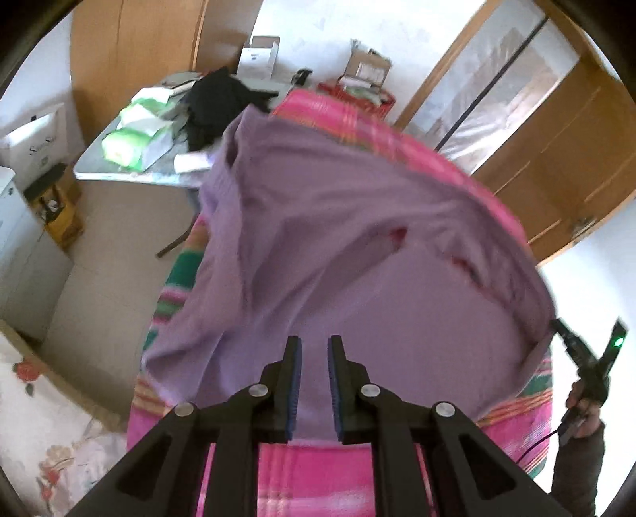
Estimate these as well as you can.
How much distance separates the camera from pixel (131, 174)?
332 mm
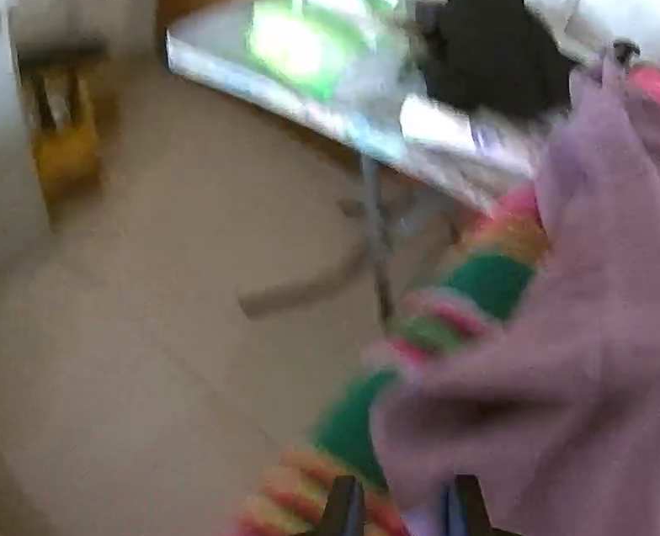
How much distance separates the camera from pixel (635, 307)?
142 mm
